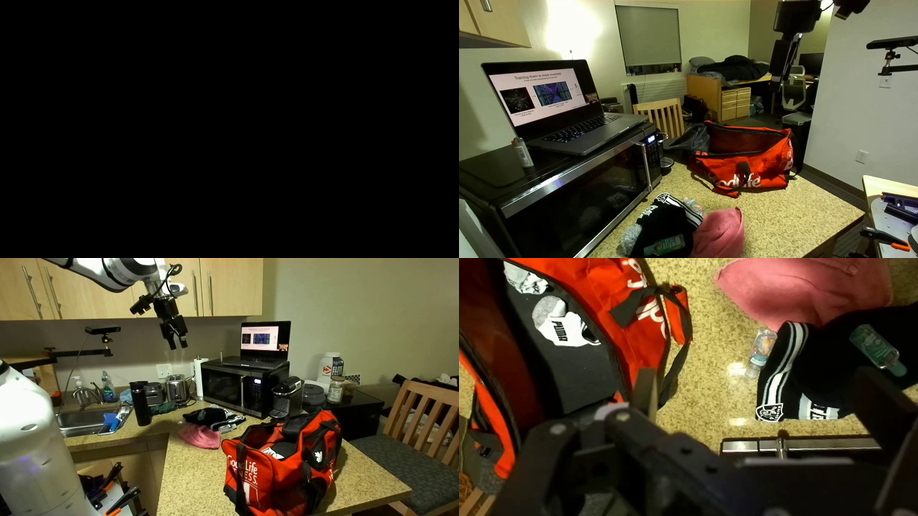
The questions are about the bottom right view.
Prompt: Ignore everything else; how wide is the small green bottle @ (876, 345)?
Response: 4.0 cm

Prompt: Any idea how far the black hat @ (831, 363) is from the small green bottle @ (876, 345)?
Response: 7.4 cm

